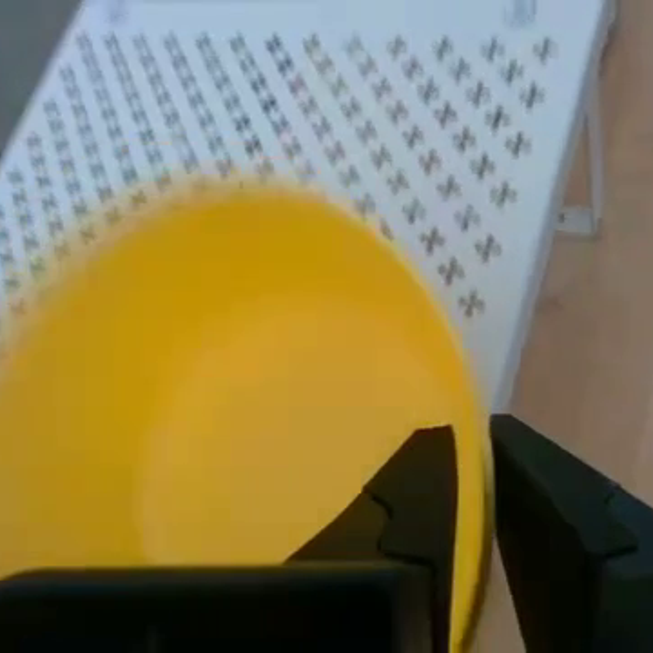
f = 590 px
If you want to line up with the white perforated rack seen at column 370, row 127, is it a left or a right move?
left
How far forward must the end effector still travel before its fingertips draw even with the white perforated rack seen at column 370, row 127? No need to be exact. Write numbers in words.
nine centimetres
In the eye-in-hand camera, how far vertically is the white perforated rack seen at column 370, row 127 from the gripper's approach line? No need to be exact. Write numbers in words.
five centimetres up
